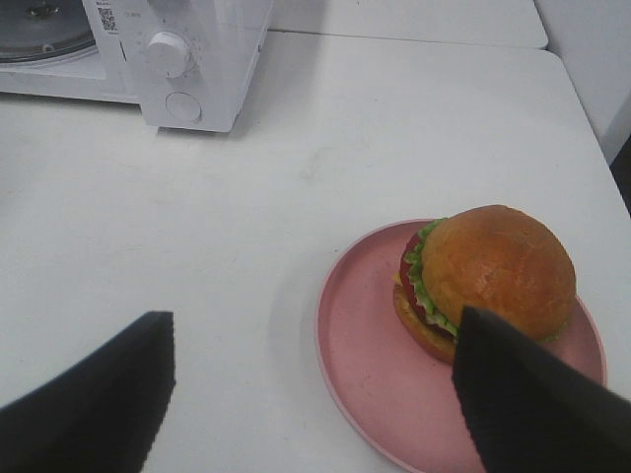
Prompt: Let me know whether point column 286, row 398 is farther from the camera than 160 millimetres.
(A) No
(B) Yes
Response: B

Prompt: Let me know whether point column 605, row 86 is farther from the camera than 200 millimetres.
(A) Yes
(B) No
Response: A

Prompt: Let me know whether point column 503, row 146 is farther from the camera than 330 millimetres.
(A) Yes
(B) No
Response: A

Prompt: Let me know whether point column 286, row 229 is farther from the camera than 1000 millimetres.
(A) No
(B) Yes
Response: A

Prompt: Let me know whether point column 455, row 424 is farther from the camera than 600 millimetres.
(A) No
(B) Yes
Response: A

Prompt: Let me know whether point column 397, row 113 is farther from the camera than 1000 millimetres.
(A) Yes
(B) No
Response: B

